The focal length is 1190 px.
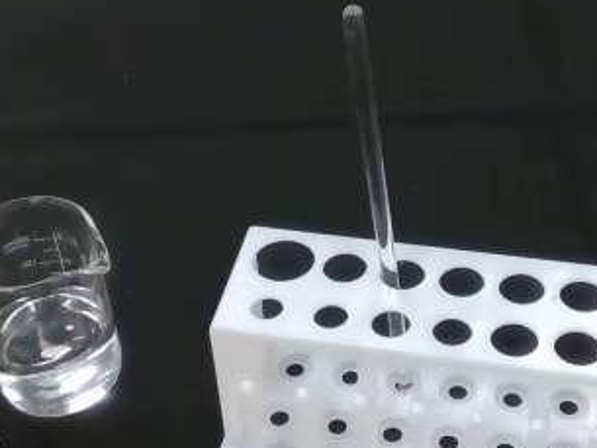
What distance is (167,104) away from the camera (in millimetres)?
825

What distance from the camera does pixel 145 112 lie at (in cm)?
82.1

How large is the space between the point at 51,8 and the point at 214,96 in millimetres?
177

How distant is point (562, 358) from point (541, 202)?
0.20 metres

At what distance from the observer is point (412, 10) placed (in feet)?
2.94

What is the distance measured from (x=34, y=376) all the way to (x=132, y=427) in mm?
56

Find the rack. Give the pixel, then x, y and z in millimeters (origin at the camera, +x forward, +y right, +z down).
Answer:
(464, 400), at (540, 75, 79)

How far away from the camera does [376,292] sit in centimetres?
56.4

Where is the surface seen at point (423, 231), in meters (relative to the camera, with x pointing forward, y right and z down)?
(0.719, 0.076, 0.005)

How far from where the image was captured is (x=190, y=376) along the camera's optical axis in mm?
649

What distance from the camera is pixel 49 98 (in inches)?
33.02

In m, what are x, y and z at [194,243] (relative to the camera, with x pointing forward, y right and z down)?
(0.724, -0.062, 0.012)

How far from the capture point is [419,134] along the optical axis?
0.79 meters

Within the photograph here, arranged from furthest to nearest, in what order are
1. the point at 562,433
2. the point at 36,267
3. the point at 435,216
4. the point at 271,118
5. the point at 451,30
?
the point at 451,30 > the point at 271,118 > the point at 435,216 > the point at 36,267 > the point at 562,433

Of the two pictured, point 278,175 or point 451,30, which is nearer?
point 278,175

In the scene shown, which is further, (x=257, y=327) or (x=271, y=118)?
(x=271, y=118)

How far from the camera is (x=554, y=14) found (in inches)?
34.68

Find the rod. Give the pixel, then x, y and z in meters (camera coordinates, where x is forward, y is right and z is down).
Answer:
(372, 165), at (0.511, 0.032, -0.025)

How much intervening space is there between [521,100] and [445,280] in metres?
0.27
